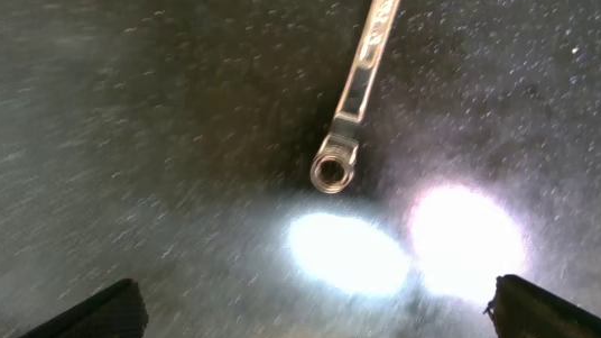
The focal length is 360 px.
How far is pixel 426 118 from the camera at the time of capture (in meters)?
0.173

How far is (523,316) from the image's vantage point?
7.9 cm

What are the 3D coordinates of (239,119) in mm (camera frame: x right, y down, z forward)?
(-30, -25, 182)

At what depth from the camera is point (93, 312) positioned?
0.270 ft

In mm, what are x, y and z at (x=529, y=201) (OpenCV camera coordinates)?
(111, 16, 173)

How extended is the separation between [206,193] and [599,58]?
0.197 metres

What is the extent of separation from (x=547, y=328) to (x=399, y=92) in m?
0.123

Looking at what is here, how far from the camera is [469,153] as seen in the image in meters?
0.173

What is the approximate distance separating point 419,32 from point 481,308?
0.141 m

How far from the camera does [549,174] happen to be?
170 mm

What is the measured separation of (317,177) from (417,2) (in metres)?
0.095

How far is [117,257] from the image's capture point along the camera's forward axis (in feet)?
0.654

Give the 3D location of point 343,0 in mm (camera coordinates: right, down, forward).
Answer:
(20, -79, 169)

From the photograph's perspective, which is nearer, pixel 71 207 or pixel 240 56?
pixel 240 56

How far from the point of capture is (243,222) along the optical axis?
0.189 metres

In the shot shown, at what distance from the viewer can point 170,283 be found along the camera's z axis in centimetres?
19.8

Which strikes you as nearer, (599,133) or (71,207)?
(599,133)

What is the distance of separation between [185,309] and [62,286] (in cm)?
7.2

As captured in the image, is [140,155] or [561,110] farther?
[140,155]

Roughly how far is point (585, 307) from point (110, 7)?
0.280 meters

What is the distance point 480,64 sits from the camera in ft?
0.547
